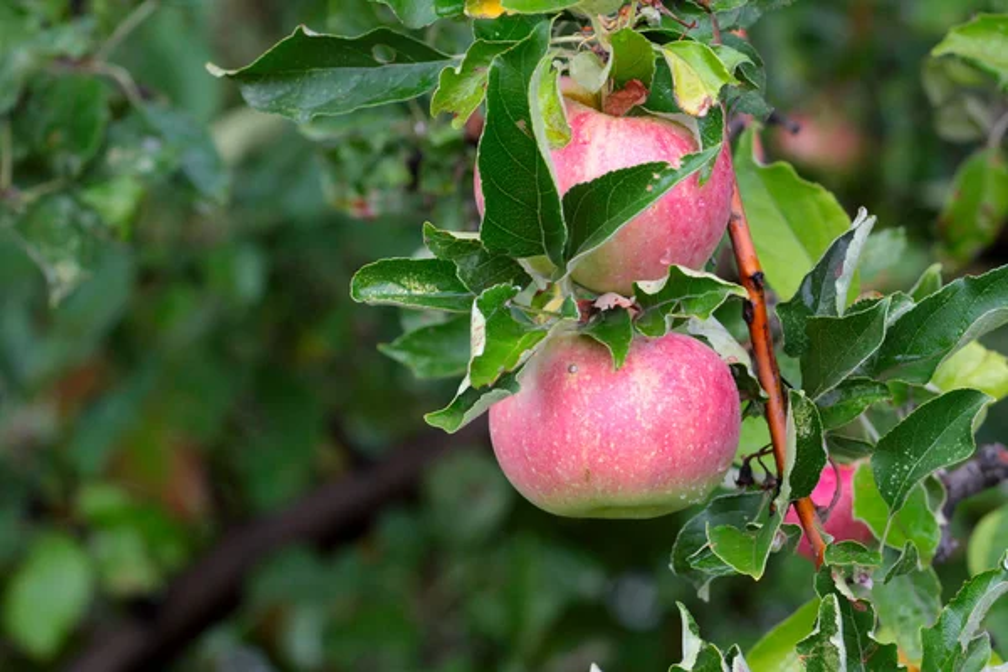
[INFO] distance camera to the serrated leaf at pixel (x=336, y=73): 0.667 m.
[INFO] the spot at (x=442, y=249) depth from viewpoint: 0.609 m.
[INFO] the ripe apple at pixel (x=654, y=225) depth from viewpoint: 0.612 m.
